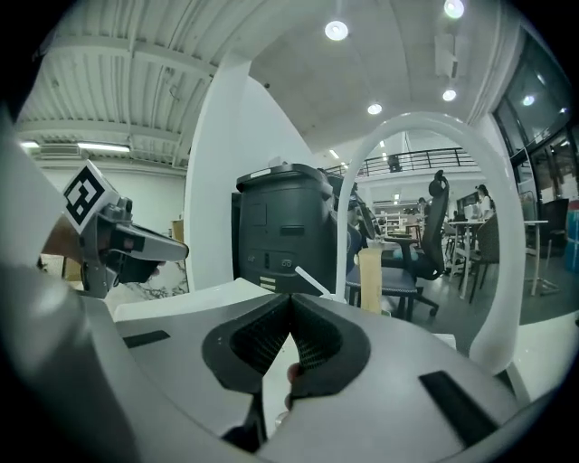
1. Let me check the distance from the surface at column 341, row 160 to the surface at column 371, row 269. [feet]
Roughly 22.8 ft
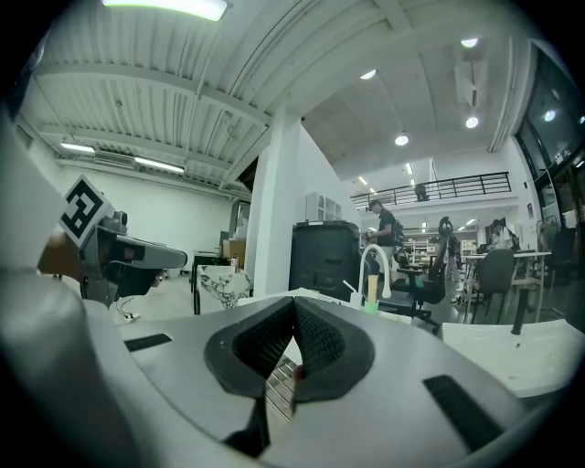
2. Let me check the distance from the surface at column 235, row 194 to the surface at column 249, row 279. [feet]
Roughly 11.5 ft
